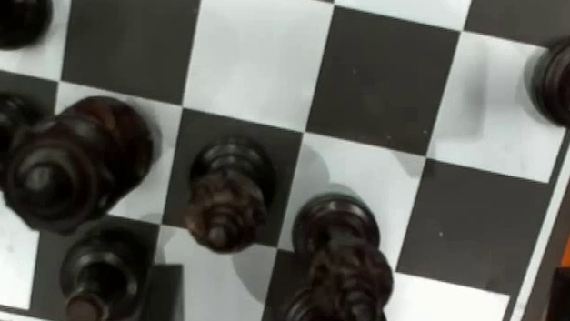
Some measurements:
Pixel (15, 273) is more remote from the camera than the small dark pawn near (351, 275) by 1.7 inches.
Seen from the camera, pixel (496, 30) lies further off than pixel (357, 278) by about 1.4 inches.
The distance from the camera to pixel (38, 246) comes out to 8.6 inches.
Along the camera's viewing axis, pixel (142, 74) is 8.3 inches out.
Of pixel (457, 126) and pixel (92, 149), the one in front from the camera's view is pixel (92, 149).
The distance separating pixel (457, 126) and the small dark pawn near (351, 275) is roughly 2.6 inches.
